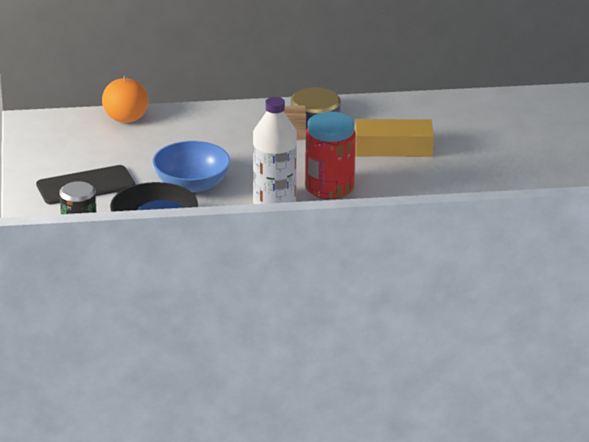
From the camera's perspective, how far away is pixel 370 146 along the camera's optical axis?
3389mm

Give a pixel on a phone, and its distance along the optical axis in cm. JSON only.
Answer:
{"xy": [96, 177], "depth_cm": 332.0}

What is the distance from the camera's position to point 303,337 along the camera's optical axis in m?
2.794

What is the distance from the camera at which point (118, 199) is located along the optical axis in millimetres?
3202

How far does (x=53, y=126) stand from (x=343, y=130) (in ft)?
1.779

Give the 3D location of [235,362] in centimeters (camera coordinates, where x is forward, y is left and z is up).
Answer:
(280.2, 7.9, -19.1)

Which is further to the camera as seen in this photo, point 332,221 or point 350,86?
point 350,86

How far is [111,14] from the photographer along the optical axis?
148.18 inches

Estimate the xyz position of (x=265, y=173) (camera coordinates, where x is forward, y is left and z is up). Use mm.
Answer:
(3211, 45, 74)

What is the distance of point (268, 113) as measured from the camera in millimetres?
3181

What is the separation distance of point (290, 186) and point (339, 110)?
0.299 metres

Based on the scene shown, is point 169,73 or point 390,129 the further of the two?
point 169,73

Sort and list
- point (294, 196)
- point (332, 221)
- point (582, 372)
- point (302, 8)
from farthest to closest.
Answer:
point (302, 8), point (294, 196), point (582, 372), point (332, 221)

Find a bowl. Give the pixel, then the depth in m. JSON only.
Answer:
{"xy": [191, 164], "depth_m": 3.352}

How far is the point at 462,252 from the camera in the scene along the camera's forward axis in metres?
2.750

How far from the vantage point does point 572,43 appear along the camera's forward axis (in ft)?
12.821

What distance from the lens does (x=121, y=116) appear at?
11.330ft

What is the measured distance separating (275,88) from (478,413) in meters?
1.153

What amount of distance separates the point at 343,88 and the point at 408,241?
3.953ft
